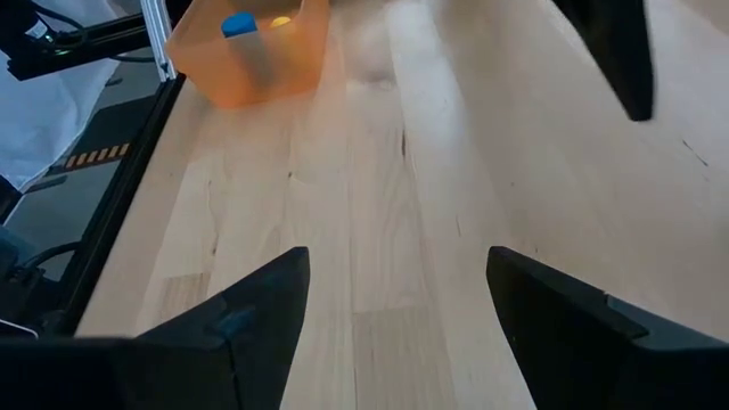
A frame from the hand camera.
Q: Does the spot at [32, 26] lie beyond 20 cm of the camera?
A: Yep
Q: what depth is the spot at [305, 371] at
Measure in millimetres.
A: 187 mm
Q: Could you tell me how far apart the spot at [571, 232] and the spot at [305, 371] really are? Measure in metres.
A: 0.158 m
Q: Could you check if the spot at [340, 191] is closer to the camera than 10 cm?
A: Nope
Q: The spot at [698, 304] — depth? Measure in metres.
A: 0.166 m
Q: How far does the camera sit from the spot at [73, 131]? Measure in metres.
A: 1.909 m
